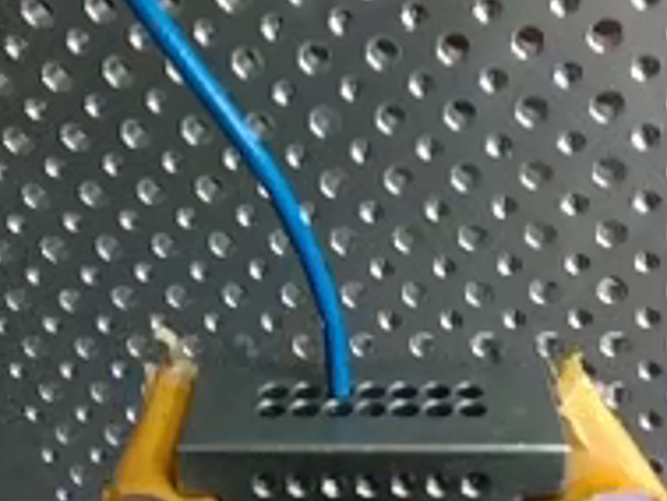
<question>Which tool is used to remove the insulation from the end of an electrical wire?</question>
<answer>A wire stripper.</answer>
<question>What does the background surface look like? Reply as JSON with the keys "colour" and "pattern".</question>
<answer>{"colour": "dark grey", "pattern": "rows of round holes"}</answer>
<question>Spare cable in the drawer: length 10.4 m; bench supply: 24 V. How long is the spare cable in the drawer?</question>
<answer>The spare cable in the drawer is 10.4 m long.</answer>
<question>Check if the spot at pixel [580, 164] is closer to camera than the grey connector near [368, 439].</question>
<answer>No</answer>
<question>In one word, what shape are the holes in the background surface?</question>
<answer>Round</answer>
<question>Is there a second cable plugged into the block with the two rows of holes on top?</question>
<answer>No, just one.</answer>
